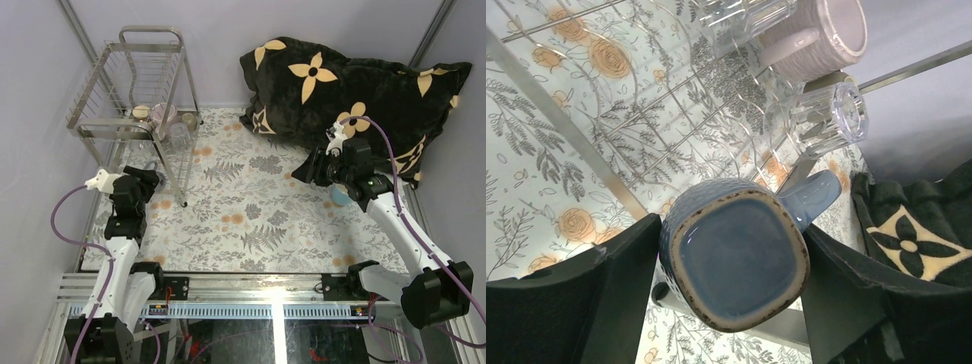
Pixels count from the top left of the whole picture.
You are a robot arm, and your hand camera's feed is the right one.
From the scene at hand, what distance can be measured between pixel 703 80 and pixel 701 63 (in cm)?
2.1

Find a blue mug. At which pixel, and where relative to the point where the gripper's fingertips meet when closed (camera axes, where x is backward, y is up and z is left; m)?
(733,265), offset (0.049, -0.009, -0.005)

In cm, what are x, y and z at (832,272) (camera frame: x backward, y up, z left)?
(-8.6, -2.5, -3.0)

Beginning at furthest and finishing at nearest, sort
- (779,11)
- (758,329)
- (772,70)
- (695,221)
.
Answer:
(772,70)
(779,11)
(758,329)
(695,221)

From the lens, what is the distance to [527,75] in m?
0.23

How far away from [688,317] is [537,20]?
0.31 metres

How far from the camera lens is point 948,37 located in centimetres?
43.6

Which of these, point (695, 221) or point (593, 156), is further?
point (593, 156)

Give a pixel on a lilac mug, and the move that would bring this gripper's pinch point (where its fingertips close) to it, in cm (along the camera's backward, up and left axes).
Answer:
[820, 38], offset (-15.9, 17.4, -9.8)

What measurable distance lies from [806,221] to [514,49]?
0.853 feet

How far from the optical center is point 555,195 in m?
0.24

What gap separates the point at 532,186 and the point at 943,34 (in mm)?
565

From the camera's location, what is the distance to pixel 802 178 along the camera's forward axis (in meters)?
0.35

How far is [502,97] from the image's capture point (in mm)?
222

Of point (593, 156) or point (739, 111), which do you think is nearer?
point (593, 156)

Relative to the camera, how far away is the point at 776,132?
43.8 cm

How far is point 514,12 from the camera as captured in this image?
233 millimetres

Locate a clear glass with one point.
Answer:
(820,116)

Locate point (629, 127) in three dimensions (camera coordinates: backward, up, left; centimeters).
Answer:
(-28.7, 5.7, 9.8)

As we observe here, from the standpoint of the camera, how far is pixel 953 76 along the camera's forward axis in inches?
18.28
